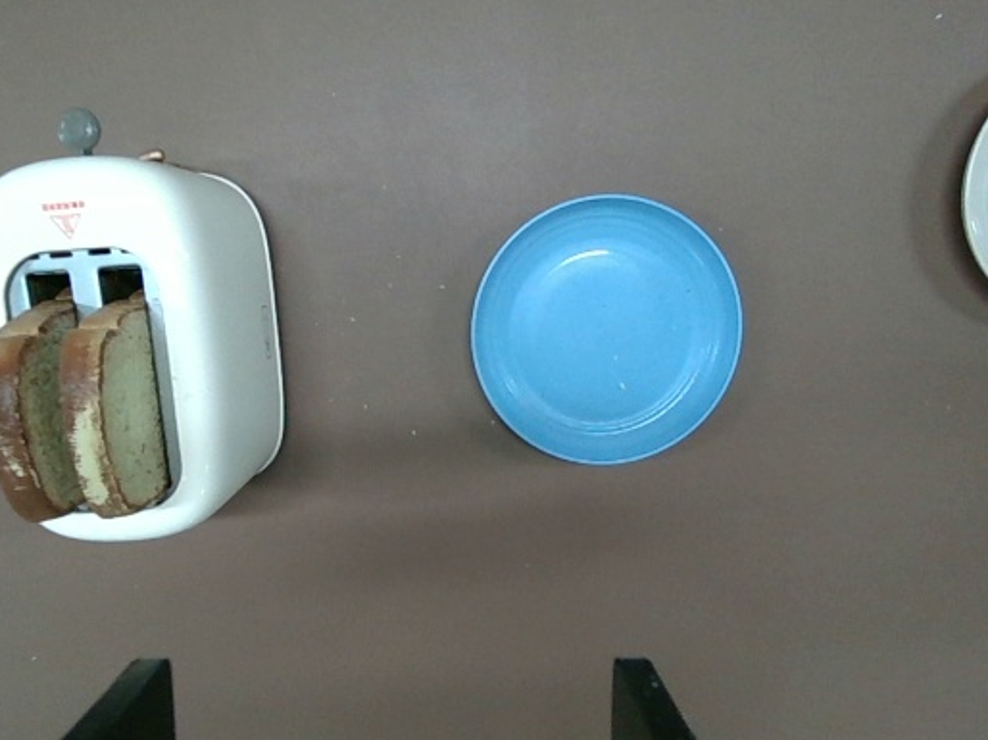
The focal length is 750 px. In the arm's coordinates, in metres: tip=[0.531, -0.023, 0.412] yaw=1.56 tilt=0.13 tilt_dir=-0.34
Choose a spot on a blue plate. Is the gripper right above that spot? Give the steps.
Blue plate: at (610, 318)
Spot straight below the gripper: (451, 360)
Error right in the image ≈ 0.121 m
Error up in the image ≈ 0.031 m
Image right, in the arm's axes = (cos(yaw), sin(yaw)) = (cos(1.56), sin(1.56)) = (0.011, 1.000)
Image up, in the arm's axes = (-sin(yaw), cos(yaw)) = (-1.000, 0.011)
Move = error right · image right + error up · image up = 0.121 · (0.011, 1.000) + 0.031 · (-1.000, 0.011) = (-0.030, 0.121) m
Target = tip + move = (0.531, -0.023) + (-0.030, 0.121) = (0.501, 0.098) m
Distance to move = √((-0.030)² + 0.121²) = 0.125 m
Lined up (within 0.02 m)? 0.125 ≥ 0.02, so no
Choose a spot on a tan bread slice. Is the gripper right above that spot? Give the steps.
Tan bread slice: at (16, 364)
Spot straight below the gripper: (451, 360)
Error right in the image ≈ -0.201 m
Error up in the image ≈ 0.040 m
Image right, in the arm's axes = (cos(yaw), sin(yaw)) = (cos(1.56), sin(1.56)) = (0.011, 1.000)
Image up, in the arm's axes = (-sin(yaw), cos(yaw)) = (-1.000, 0.011)
Move = error right · image right + error up · image up = -0.201 · (0.011, 1.000) + 0.040 · (-1.000, 0.011) = (-0.042, -0.201) m
Target = tip + move = (0.531, -0.023) + (-0.042, -0.201) = (0.489, -0.224) m
Distance to move = √((-0.042)² + (-0.201)²) = 0.205 m
Lined up (within 0.02 m)? 0.205 ≥ 0.02, so no
